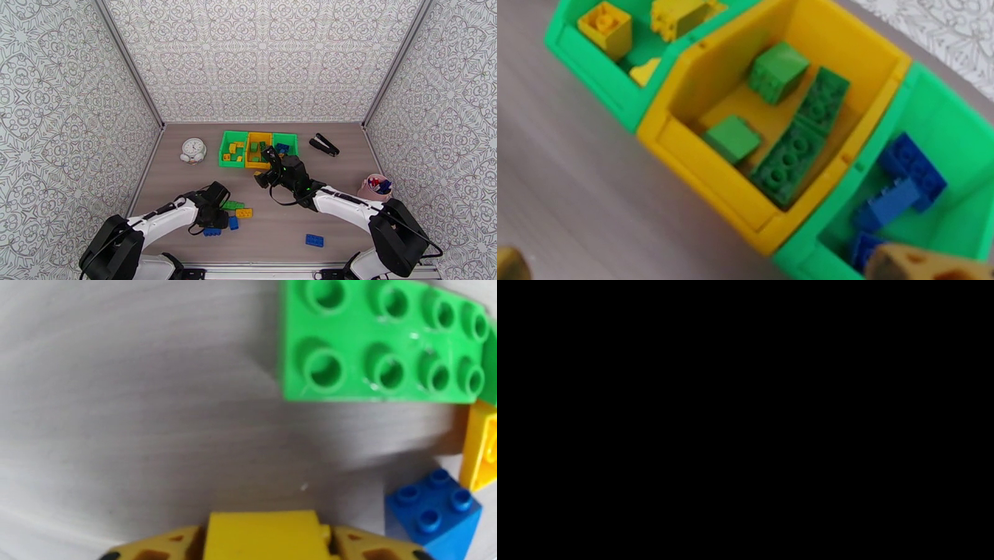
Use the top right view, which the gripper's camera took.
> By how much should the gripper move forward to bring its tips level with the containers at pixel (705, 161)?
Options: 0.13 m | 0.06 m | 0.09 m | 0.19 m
0.13 m
